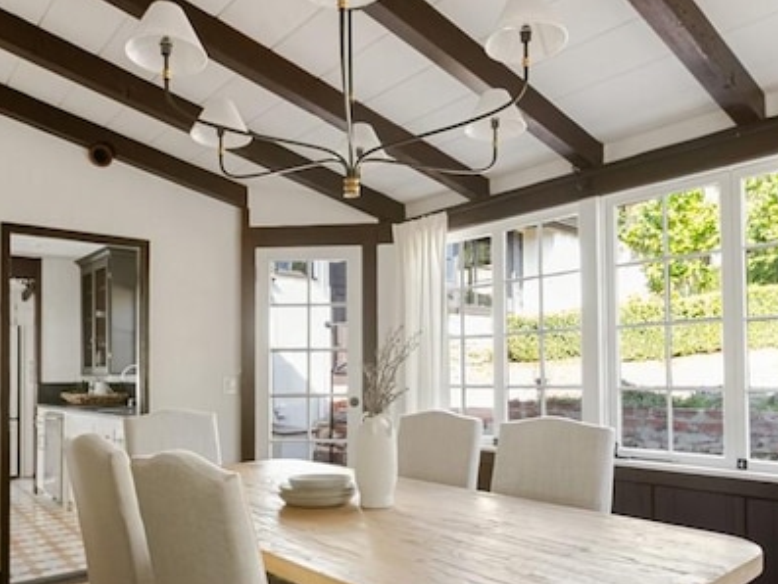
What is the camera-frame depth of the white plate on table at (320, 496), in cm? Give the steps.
Edge pixels: (279, 496), (353, 497)
Real span across the line of sight ≈ 24.1 cm
Span in pixels = √((353 - 279)² + (497 - 496)²) = 74 px
Focal length ≈ 650 px
Depth = focal length · real span / span in pixels = 650 · 24.1 / 74 = 211.7 cm
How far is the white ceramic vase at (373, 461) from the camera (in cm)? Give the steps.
Edge pixels: (376, 415), (375, 509)
Real span across the line of sight ≈ 30.2 cm
Span in pixels = √((376 - 375)² + (509 - 415)²) = 94 px
Depth = focal length · real span / span in pixels = 650 · 30.2 / 94 = 208.8 cm
